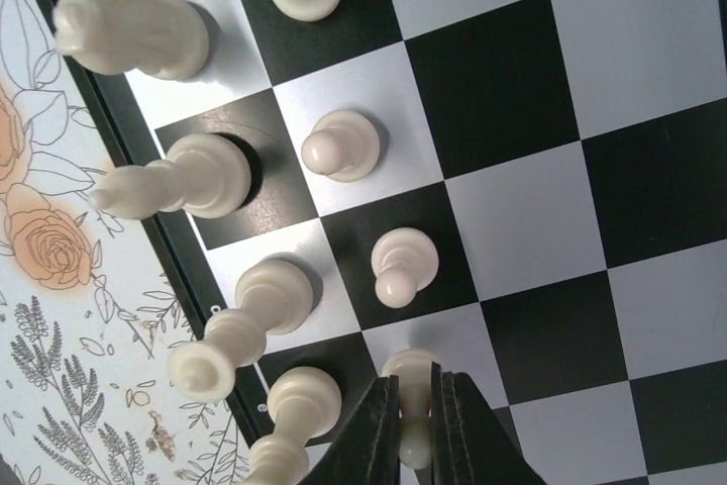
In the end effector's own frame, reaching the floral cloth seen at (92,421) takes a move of 0.12 m left, 0.05 m down and 0.04 m forward.
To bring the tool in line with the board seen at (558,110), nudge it right.
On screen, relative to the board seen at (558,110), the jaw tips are lower.
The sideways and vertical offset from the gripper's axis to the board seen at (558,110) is 0.03 m right and 0.06 m up.
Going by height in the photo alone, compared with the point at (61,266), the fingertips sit lower.
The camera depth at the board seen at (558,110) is 0.10 m.
